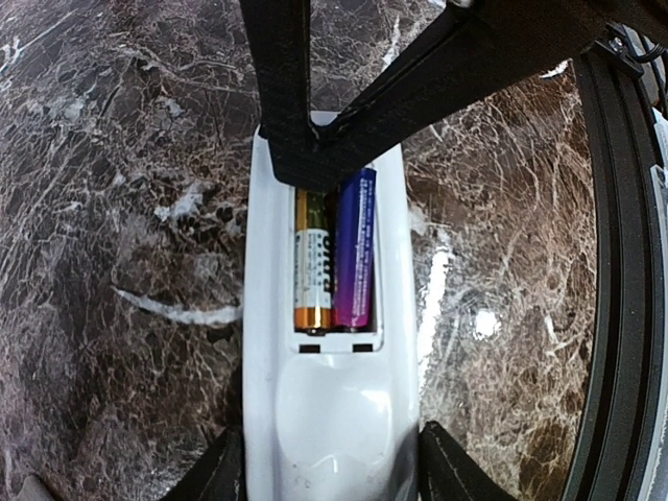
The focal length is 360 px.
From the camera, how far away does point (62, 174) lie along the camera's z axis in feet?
0.379

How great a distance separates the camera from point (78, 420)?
0.090 m

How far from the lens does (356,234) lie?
0.097 metres

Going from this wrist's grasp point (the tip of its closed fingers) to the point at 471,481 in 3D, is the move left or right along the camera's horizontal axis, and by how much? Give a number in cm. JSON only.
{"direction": "right", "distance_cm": 2.8}

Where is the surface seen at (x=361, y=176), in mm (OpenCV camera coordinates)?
(10, -21, 101)

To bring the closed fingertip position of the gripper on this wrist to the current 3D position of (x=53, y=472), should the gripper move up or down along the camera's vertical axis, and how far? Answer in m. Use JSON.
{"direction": "down", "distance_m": 0.022}

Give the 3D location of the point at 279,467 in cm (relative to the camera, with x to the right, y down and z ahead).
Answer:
(-1.2, 5.4, 7.9)

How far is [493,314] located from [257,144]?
0.099 m

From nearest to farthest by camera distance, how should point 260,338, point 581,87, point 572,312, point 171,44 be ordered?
point 260,338 < point 572,312 < point 171,44 < point 581,87

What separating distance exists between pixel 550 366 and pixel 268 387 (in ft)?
0.340

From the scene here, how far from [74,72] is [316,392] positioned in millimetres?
180

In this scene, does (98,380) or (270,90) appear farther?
(98,380)

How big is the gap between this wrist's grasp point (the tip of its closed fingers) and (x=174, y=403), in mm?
50

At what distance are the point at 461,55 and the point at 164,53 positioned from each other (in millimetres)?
143

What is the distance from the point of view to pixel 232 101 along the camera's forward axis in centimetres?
13.2

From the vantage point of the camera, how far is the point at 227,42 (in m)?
0.143

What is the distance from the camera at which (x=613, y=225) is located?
0.136 metres

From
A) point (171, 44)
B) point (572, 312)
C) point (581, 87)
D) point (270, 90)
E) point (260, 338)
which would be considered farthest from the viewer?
point (581, 87)

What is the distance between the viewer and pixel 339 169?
87 mm

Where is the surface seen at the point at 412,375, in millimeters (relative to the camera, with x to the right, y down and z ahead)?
(24, 33, 92)

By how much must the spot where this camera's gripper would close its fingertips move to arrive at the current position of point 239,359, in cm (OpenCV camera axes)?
(-2.9, -2.1, 1.2)

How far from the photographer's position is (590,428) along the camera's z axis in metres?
0.106

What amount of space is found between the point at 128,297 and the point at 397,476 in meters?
0.098

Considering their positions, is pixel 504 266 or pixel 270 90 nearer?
pixel 270 90

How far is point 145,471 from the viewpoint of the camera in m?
0.089

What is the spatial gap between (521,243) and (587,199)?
0.054 m

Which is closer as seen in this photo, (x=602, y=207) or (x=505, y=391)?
(x=505, y=391)
